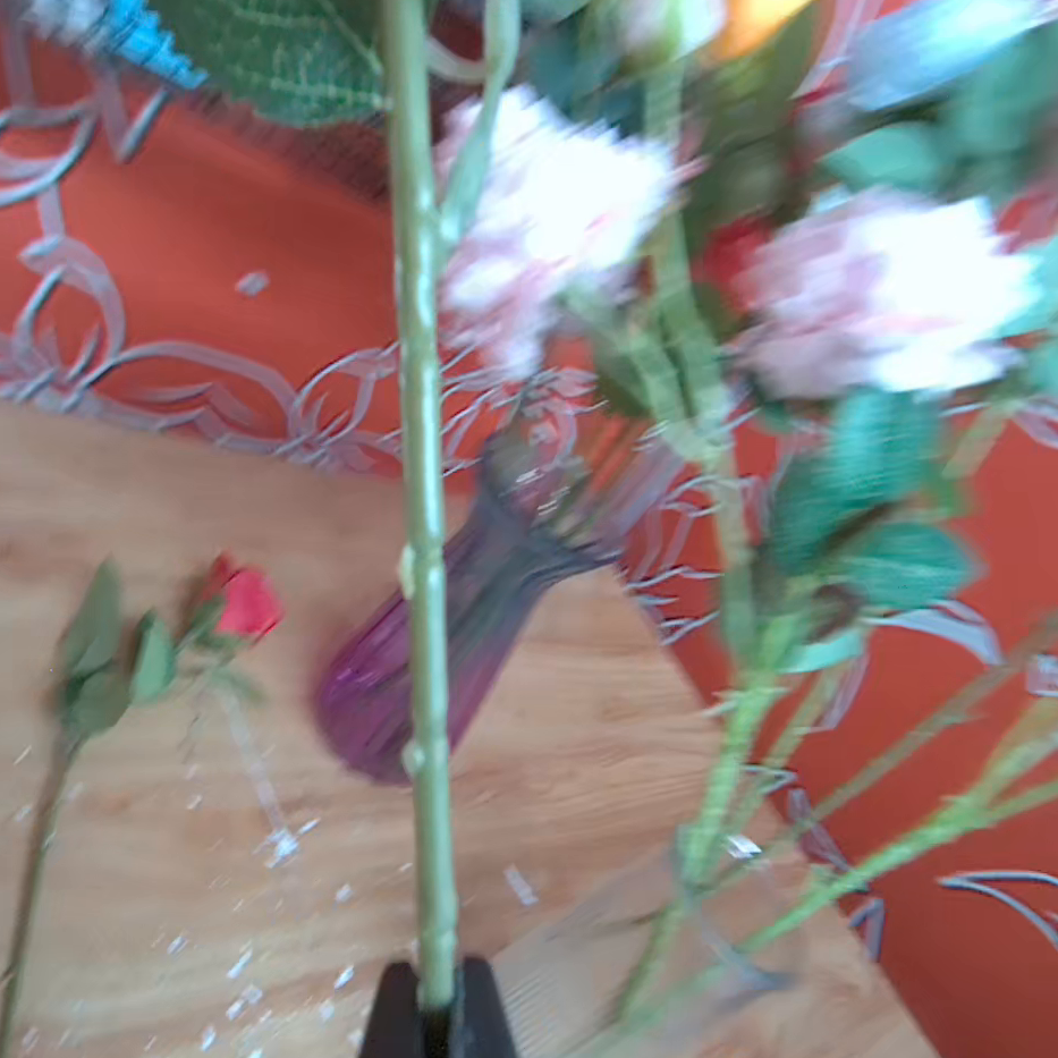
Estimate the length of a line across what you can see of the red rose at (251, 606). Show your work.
True size: about 5.4 cm
Endpoints: (204, 584), (279, 620)
Size in the image = sqrt((279 - 204)^2 + (620 - 584)^2) = 83 px
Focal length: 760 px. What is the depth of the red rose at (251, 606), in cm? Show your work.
Distance = focal length * true size / size in the image = 760 * 5.4 / 83 = 49.4 cm
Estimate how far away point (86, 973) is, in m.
0.353
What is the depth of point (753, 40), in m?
0.369
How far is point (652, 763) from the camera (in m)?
0.709
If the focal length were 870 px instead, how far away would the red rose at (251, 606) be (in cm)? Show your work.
Distance = focal length * true size / size in the image = 870 * 5.4 / 83 = 56.6 cm
